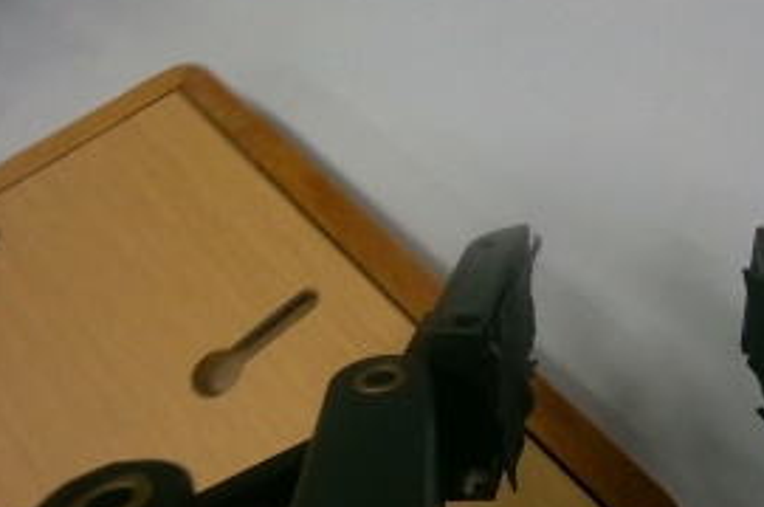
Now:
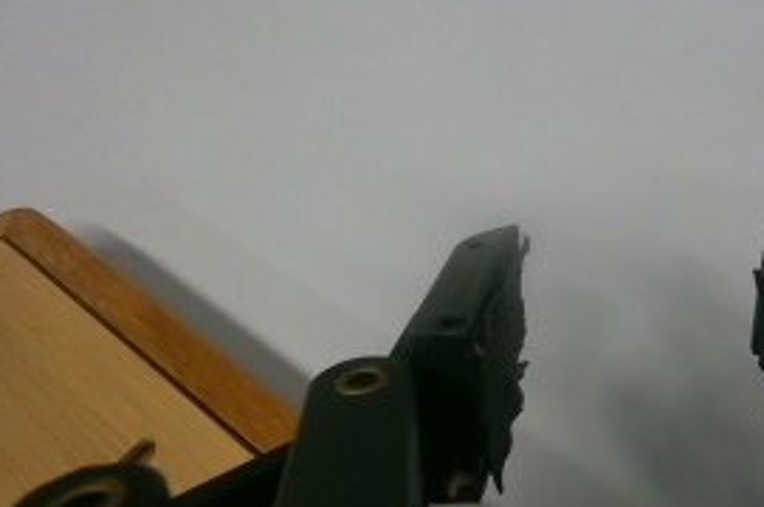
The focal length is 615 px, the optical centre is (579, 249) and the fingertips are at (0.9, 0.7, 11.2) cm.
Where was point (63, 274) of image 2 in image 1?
[234, 130]
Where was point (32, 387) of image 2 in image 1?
[207, 226]
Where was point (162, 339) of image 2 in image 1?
[322, 202]
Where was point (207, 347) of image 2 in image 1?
[365, 216]
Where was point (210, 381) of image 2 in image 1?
[368, 247]
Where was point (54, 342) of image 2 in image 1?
[227, 187]
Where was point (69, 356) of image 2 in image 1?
[239, 204]
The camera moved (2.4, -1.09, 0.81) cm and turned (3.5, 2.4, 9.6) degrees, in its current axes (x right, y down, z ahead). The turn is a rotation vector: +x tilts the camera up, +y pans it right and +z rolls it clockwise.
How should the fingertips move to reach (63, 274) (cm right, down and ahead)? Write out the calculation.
In image 1: (234, 130)
Lens distortion: small
Corrected for the turn = (234, 130) rotated by (-3.5, -2.4, -9.6) degrees = (190, 228)
Shift in x = 190 − 63 = 127 px
Pixels from centre = 190 − 579 = -389 px
Depth = (focal length × move right − pixels from centre × move ahead) / shift = (615 × 2.4 − (-389) × 0.81) / 127 = (1476 − (-315.09)) / 127 = 1791.09 / 127 = 14.1 cm
Right of the camera ≈ -12.0 cm
Down from the camera ≈ 0.6 cm
From the fingertips = (right, down, depth) − fingertips = (-12.0, 0.6, 14.1) − (0.9, 0.7, 11.2) = (-12.9, -0.1, 2.9) cm
If I closed now, would that point be between the fingertips? no
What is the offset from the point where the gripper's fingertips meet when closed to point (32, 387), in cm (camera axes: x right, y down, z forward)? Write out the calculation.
In image 1: (207, 226)
Lens distortion: small
Corrected for the turn = (207, 226) rotated by (-3.5, -2.4, -9.6) degrees = (175, 330)
Shift in x = 175 − 32 = 143 px
Pixels from centre = 175 − 579 = -404 px
Depth = (focal length × move right − pixels from centre × move ahead) / shift = (615 × 2.4 − (-404) × 0.81) / 143 = (1476 − (-327.24)) / 143 = 1803.24 / 143 = 12.6 cm
Right of the camera = (x − centre x) × depth / focal length = (32 − 579) × 12.6 / 615 = -11.2 cm
Down from the camera = (y − centre y) × depth / focal length = (387 − 249) × 12.6 / 615 = 2.8 cm
From the fingertips = (right, down, depth) − fingertips = (-11.2, 2.8, 12.6) − (0.9, 0.7, 11.2) = (-12.1, 2.1, 1.4) cm
If I closed now, would that point be between the fingertips? no
